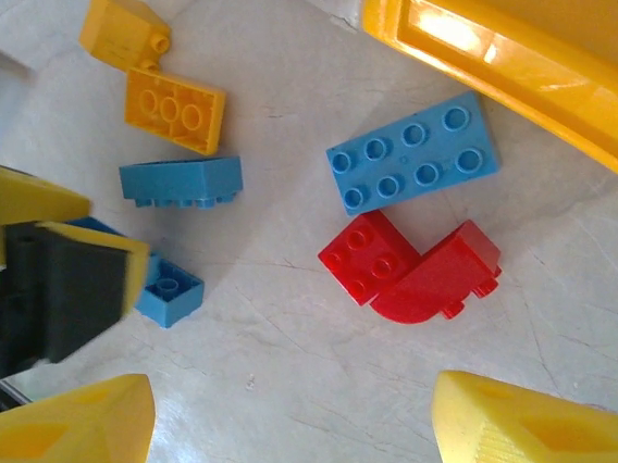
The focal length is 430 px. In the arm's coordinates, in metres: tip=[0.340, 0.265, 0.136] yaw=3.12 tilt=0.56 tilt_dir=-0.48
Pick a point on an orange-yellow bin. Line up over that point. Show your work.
Orange-yellow bin: at (507, 48)
Spot straight below the gripper: (402, 277)
Gap right in the image ≈ 0.032 m
Gap up in the image ≈ 0.081 m
Image right, in the arm's axes = (cos(yaw), sin(yaw)) = (cos(3.12), sin(3.12)) = (-1.000, 0.022)
Image up, in the arm's axes = (-sin(yaw), cos(yaw)) = (-0.022, -1.000)
Move = gap right × image right + gap up × image up = 0.032 × (-1.000, 0.022) + 0.081 × (-0.022, -1.000) = (-0.034, -0.080) m
Goal = tip + move = (0.340, 0.265) + (-0.034, -0.080) = (0.306, 0.185) m
Length of the move = √((-0.034)² + (-0.080)²) = 0.087 m
Lined up before moving (within 0.02 m)? 0.087 ≥ 0.02, so no
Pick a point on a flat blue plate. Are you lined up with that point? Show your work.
Flat blue plate: at (411, 154)
Spot straight below the gripper: (402, 277)
Gap right in the image ≈ -0.001 m
Gap up in the image ≈ 0.048 m
Image right, in the arm's axes = (cos(yaw), sin(yaw)) = (cos(3.12), sin(3.12)) = (-1.000, 0.022)
Image up, in the arm's axes = (-sin(yaw), cos(yaw)) = (-0.022, -1.000)
Move = gap right × image right + gap up × image up = -0.001 × (-1.000, 0.022) + 0.048 × (-0.022, -1.000) = (0.000, -0.048) m
Goal = tip + move = (0.340, 0.265) + (0.000, -0.048) = (0.340, 0.217) m
Length of the move = √(0.000² + (-0.048)²) = 0.048 m
Lined up (within 0.02 m)? 0.048 ≥ 0.02, so no
